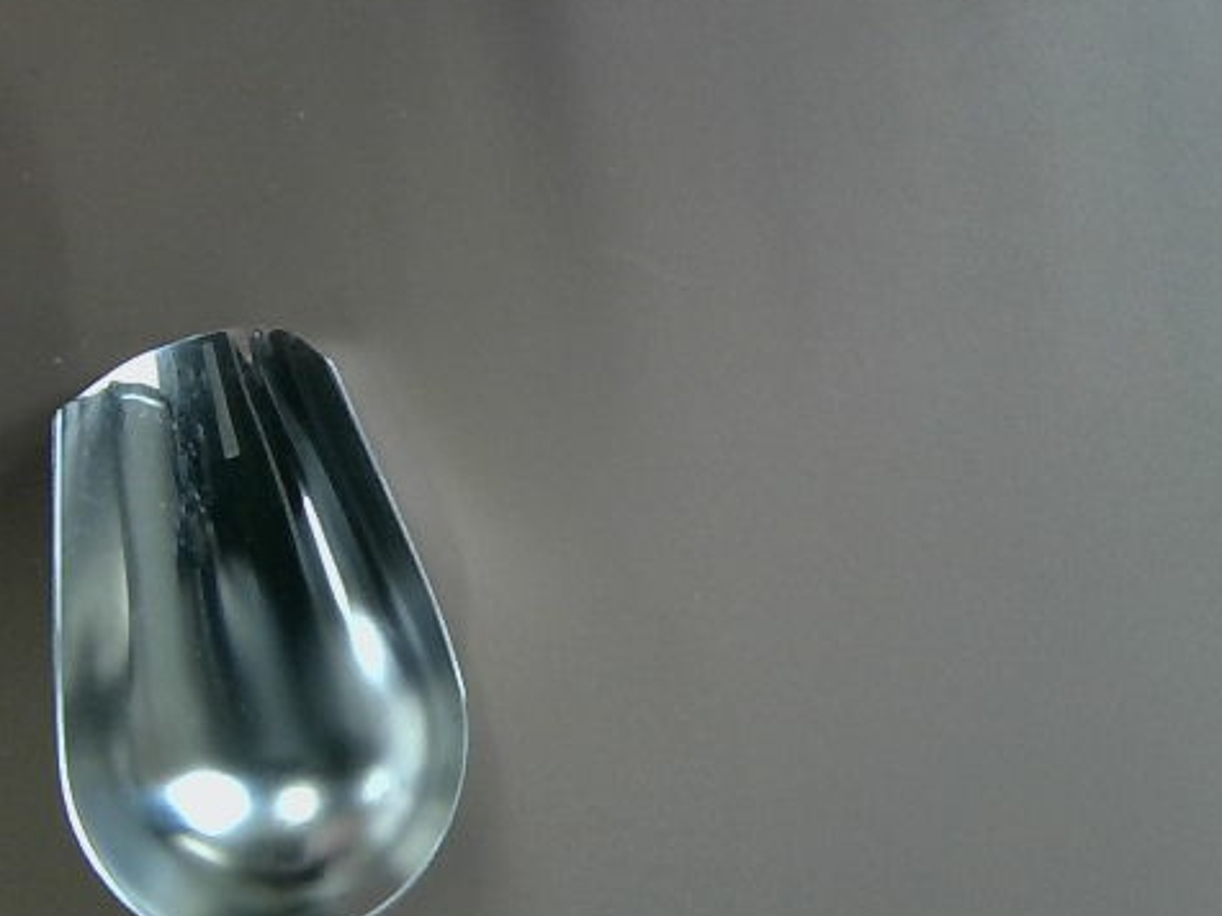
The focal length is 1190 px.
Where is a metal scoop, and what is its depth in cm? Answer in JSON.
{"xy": [253, 641], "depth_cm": 29.1}
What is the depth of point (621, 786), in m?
0.325
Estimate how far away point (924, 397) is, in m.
0.314
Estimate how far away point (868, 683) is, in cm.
32.4
